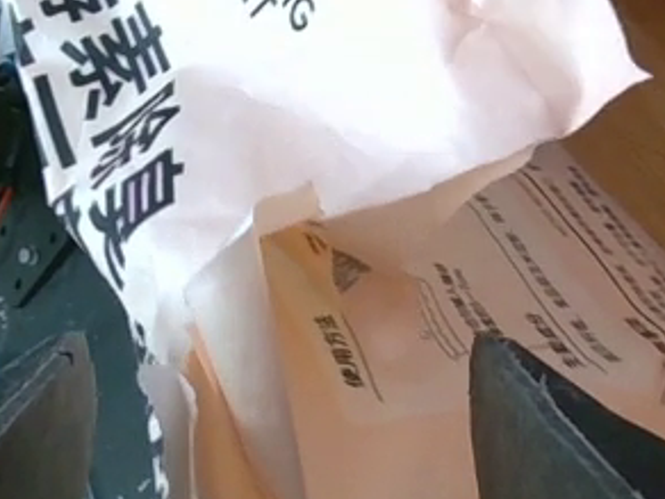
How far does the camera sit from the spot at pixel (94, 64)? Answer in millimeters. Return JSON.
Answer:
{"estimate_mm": 209}
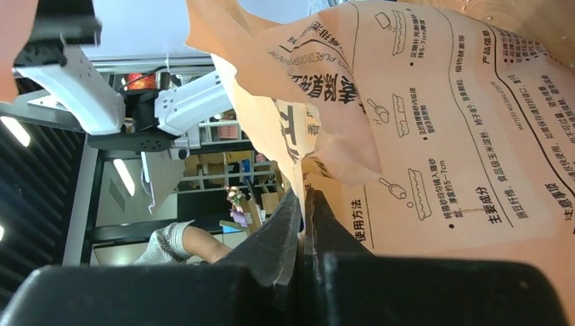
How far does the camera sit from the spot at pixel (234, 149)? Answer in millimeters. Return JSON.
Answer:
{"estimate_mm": 4659}
